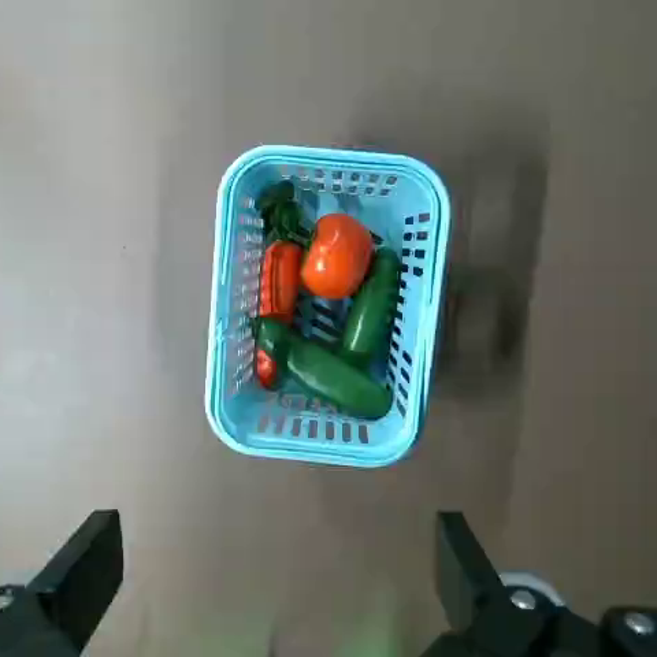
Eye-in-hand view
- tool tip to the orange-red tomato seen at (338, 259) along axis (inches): 15.2
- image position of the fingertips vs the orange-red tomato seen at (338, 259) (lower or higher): lower
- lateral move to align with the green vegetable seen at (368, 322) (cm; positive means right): 6.9
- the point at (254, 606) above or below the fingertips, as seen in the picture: below
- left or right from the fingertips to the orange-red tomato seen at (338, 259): right
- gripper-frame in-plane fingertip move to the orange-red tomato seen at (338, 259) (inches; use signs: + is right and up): 1.4, 3.2
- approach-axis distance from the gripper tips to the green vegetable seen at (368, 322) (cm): 41.9
